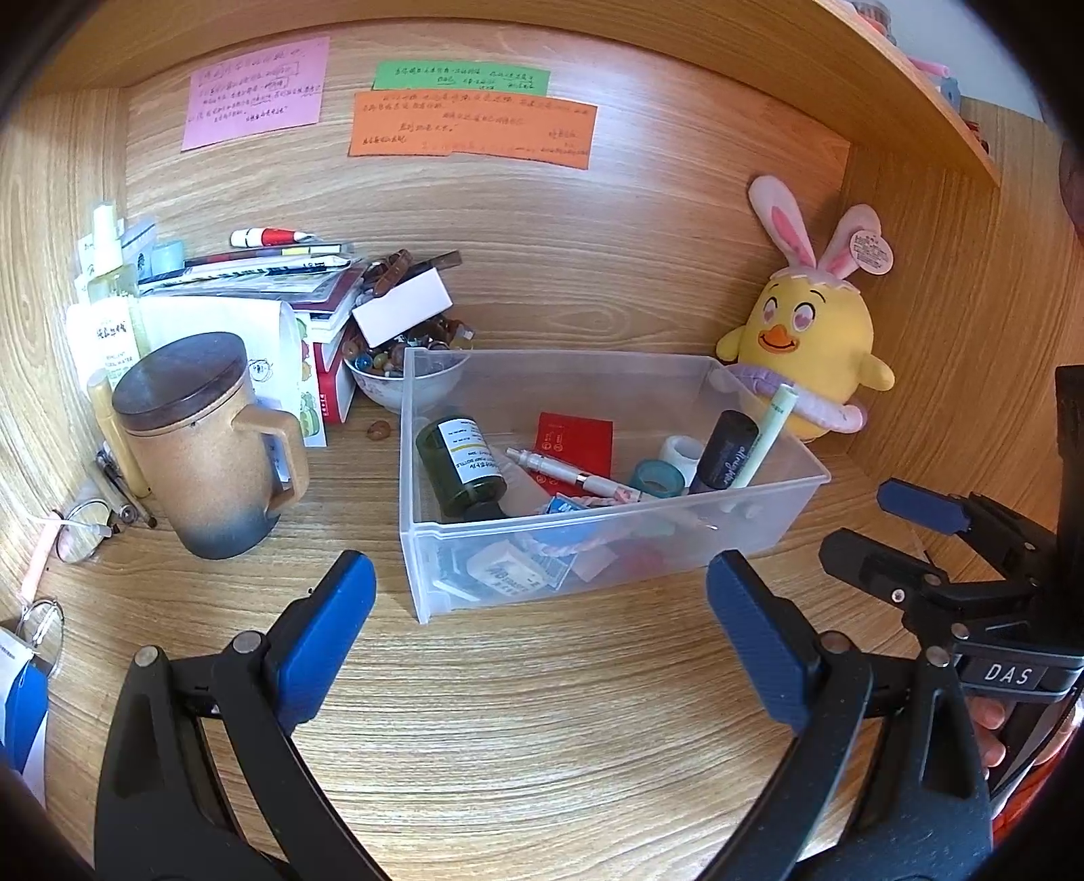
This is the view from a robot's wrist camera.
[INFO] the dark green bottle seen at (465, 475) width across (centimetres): 3.9
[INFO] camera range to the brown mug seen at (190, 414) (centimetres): 14.4
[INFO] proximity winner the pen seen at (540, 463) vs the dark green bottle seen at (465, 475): dark green bottle
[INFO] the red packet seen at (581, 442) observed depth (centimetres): 29.8
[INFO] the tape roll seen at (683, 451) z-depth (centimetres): 30.7
